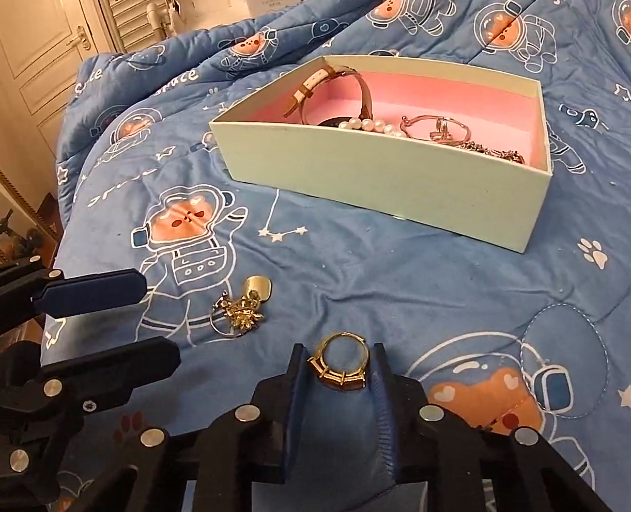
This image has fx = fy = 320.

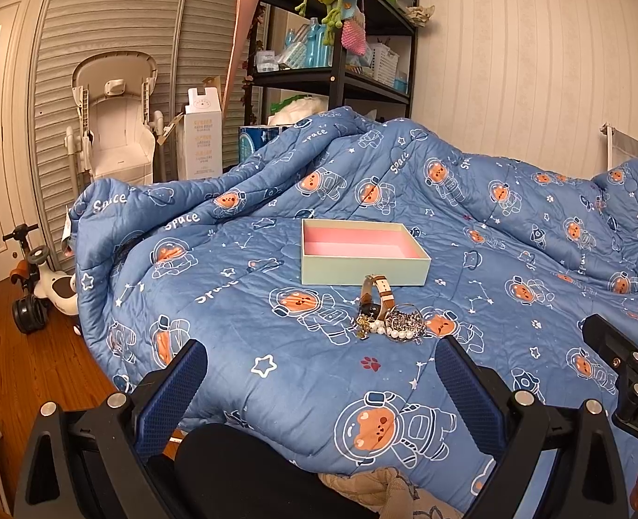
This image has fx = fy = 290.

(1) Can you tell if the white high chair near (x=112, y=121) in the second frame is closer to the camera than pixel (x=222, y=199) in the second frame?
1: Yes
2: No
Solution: 2
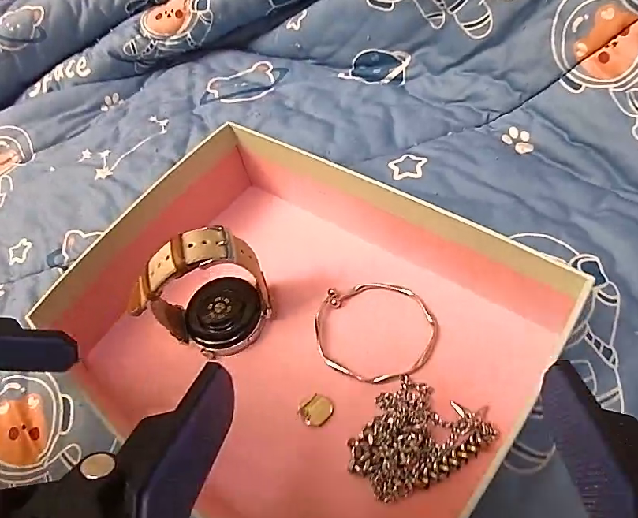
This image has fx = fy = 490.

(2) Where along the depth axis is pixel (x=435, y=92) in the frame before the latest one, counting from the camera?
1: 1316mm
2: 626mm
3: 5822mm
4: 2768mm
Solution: 1
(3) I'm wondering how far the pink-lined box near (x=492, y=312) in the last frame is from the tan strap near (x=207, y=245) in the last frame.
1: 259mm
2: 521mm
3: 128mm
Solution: 3
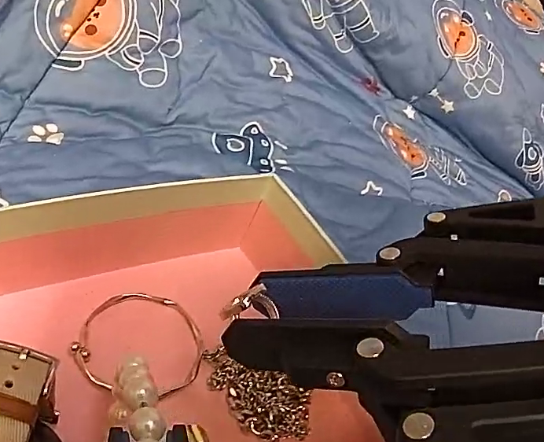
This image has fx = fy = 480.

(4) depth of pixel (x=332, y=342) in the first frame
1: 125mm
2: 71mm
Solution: 1
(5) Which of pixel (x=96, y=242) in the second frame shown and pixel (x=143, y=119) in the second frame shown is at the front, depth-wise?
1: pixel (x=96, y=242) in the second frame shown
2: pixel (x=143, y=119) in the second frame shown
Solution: 1
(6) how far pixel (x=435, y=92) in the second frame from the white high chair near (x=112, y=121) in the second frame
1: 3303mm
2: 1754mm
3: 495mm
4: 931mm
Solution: 2
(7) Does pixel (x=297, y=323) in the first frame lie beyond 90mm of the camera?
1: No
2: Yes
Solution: 2
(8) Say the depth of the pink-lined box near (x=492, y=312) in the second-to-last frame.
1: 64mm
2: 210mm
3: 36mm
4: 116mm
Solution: 2
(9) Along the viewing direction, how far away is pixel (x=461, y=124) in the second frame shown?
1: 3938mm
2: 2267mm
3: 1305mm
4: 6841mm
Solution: 3
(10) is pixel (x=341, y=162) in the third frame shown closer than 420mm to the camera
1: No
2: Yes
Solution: 2
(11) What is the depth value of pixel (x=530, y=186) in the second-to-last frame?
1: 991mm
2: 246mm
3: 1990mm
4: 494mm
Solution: 2
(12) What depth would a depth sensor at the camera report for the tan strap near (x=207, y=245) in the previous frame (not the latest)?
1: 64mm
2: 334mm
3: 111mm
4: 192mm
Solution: 4
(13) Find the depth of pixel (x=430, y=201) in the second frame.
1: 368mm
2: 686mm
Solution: 2
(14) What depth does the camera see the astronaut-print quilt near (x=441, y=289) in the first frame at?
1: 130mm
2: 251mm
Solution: 1
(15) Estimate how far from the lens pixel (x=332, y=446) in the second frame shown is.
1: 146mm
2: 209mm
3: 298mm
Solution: 2
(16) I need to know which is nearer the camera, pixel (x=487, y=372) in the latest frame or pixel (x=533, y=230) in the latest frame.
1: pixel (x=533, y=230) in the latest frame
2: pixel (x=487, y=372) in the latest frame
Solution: 2
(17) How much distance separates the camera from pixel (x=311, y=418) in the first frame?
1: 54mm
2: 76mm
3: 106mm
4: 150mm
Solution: 3
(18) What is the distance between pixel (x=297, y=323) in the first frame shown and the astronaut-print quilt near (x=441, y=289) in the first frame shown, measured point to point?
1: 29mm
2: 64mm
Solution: 2
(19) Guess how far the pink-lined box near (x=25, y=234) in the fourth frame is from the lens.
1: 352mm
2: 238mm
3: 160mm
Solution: 3
